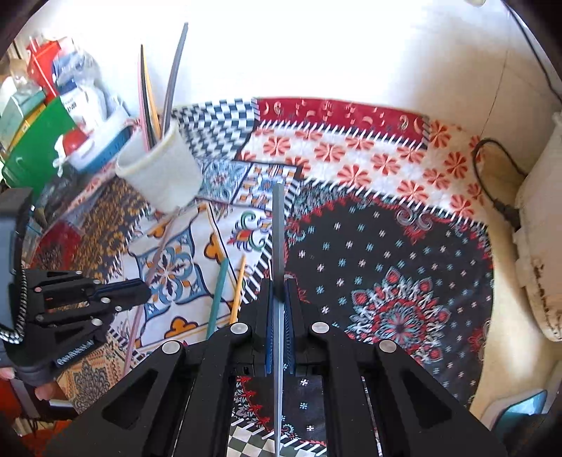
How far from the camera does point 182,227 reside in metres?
0.25

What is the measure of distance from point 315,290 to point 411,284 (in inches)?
3.65

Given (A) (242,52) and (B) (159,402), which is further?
(A) (242,52)

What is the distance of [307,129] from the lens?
0.29 meters

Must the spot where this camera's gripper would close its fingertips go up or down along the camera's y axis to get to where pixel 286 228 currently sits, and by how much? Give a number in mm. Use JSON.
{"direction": "up", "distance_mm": 41}

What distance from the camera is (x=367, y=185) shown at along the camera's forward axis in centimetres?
22.8

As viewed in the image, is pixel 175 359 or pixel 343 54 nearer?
pixel 175 359

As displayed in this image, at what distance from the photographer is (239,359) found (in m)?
0.07

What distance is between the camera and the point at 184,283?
0.699 feet

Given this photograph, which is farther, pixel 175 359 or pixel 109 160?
pixel 109 160

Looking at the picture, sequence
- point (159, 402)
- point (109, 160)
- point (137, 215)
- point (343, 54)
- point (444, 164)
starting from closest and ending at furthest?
1. point (159, 402)
2. point (343, 54)
3. point (444, 164)
4. point (137, 215)
5. point (109, 160)

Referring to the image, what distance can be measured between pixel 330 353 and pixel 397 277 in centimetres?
14.4

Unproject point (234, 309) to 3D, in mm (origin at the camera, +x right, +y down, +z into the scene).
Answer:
(-37, 71, 188)

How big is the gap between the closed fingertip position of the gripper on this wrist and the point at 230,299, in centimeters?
8.5

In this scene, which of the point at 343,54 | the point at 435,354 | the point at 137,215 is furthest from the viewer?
the point at 137,215

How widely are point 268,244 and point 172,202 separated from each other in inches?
5.39

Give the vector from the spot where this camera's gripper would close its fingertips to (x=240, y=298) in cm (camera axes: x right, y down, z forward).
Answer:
(-3.3, 2.6, 6.6)

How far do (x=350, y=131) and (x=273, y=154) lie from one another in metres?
0.11

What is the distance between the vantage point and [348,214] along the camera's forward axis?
0.707 feet

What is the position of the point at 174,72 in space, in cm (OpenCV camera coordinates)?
(-11.1, -17.7, 17.3)

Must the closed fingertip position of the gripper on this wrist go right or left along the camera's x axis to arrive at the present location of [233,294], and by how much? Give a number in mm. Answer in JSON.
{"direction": "left", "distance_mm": 41}

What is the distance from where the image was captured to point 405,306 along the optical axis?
16.1 cm

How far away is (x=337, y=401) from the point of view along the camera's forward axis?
0.04m

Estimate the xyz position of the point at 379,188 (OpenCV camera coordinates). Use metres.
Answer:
(0.119, -0.050, 0.223)

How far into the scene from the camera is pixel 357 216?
0.21m

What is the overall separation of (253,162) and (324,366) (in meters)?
0.26

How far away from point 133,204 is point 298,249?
0.27m
